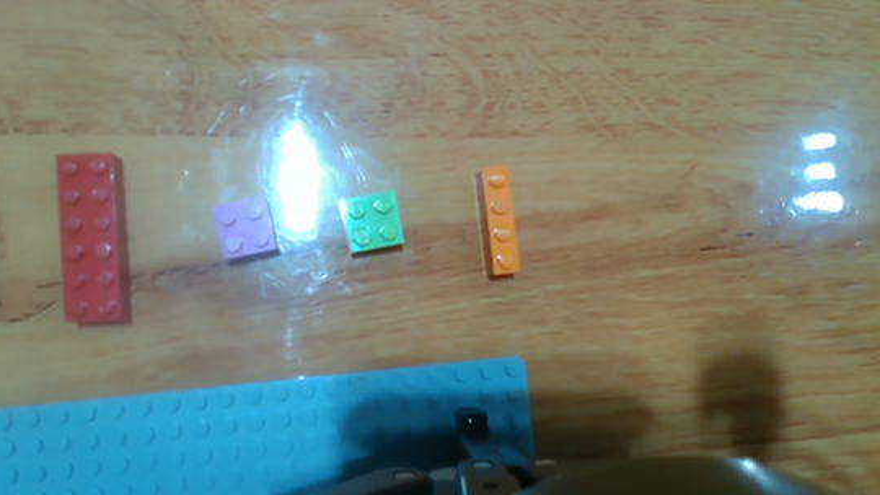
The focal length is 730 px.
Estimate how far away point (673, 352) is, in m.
0.23
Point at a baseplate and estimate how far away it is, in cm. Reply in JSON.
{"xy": [67, 494], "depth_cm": 21.7}
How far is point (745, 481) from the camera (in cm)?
9.2
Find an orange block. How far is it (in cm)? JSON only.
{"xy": [494, 176], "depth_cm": 22.0}
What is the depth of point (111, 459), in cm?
21.9
